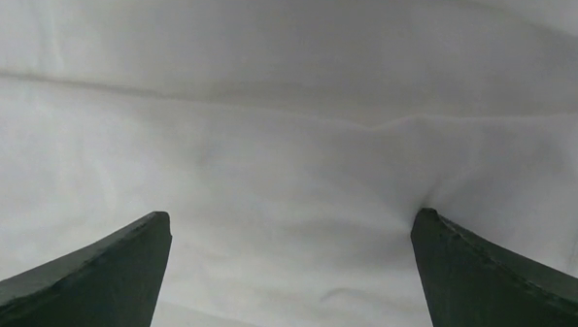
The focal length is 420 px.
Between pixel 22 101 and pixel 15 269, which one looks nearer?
pixel 22 101

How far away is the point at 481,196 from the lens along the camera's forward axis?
13.8 cm

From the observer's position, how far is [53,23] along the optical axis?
0.161 m

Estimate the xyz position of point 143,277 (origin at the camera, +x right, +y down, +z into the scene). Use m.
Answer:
(-0.042, 0.033, 0.122)

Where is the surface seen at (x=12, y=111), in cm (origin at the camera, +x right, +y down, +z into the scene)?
(-12.8, -2.4, 19.4)

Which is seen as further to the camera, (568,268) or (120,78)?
(120,78)

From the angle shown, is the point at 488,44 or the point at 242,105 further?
the point at 242,105

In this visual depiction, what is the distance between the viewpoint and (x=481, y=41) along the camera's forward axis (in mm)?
115

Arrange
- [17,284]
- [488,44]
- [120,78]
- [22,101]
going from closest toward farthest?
[17,284] < [488,44] < [120,78] < [22,101]

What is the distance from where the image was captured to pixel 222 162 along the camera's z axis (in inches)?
6.62

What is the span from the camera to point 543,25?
0.108 meters

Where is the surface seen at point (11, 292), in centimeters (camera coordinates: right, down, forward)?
(-5.1, 2.4, 7.7)

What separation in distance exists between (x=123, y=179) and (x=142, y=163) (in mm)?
16

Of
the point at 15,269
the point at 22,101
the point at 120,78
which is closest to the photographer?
the point at 120,78

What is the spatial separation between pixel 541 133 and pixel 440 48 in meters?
0.039

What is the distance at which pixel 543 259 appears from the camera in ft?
0.468

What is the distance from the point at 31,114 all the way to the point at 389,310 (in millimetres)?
181

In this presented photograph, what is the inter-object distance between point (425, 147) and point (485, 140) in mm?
18

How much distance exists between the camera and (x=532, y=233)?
0.455 ft

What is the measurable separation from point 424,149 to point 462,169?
14 millimetres

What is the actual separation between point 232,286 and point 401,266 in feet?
0.286

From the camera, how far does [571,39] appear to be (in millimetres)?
107

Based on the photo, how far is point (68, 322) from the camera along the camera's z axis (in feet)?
0.270
